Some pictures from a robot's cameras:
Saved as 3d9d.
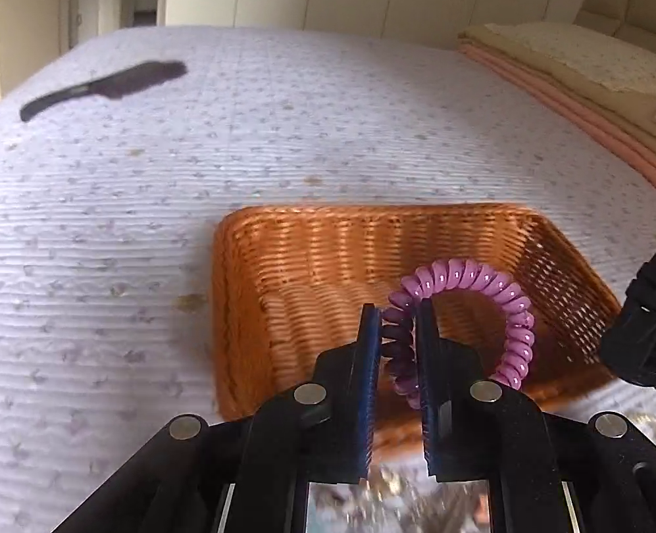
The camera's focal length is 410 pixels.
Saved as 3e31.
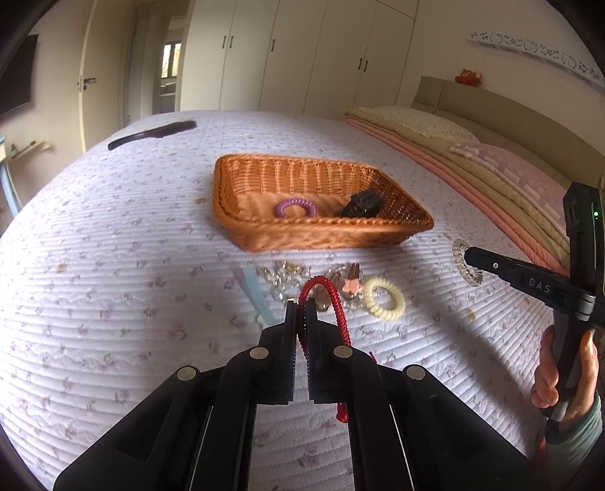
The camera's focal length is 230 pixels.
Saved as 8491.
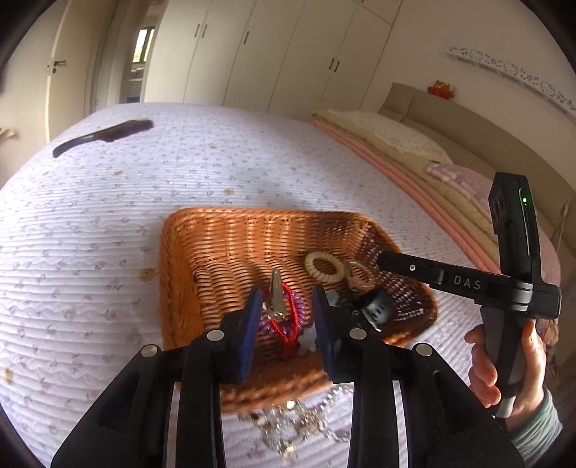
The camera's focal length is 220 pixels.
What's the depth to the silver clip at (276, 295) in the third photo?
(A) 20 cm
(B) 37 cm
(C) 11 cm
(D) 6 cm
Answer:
A
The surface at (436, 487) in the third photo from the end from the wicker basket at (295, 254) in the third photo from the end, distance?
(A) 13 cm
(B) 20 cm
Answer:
B
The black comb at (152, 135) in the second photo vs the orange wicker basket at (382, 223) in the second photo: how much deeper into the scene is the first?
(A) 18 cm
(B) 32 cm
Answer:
B
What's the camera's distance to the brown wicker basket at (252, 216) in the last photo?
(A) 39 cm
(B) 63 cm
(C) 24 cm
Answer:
C
